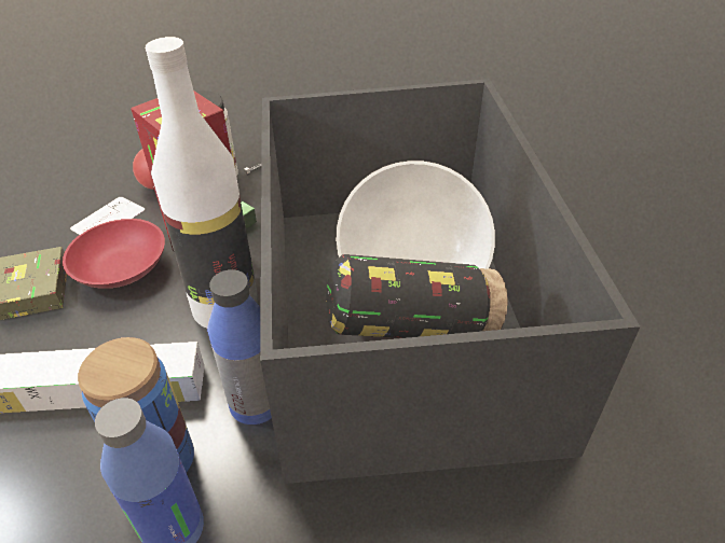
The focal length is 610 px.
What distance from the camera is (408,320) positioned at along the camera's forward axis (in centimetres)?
48.7

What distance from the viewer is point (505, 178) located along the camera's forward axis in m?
0.657

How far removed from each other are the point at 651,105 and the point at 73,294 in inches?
35.32

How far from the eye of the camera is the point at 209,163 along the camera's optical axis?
53.0cm

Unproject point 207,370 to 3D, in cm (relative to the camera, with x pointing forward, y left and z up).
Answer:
(61.6, 15.9, -10.1)

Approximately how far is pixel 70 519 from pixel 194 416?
0.441 feet

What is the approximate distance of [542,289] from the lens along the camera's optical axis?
1.907 ft

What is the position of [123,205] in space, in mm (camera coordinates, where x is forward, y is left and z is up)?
(824, 331, 92)

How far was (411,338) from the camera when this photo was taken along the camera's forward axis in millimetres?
423

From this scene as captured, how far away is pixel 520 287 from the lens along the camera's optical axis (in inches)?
25.20

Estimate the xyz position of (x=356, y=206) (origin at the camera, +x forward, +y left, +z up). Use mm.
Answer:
(597, 6, 64)

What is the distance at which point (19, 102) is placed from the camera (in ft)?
3.461

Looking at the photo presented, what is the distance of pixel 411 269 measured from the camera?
494 millimetres

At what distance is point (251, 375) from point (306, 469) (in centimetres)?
9.2

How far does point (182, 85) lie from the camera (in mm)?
491

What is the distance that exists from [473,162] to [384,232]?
0.210 meters

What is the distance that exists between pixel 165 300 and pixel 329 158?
0.258 meters

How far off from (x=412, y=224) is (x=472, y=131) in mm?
185
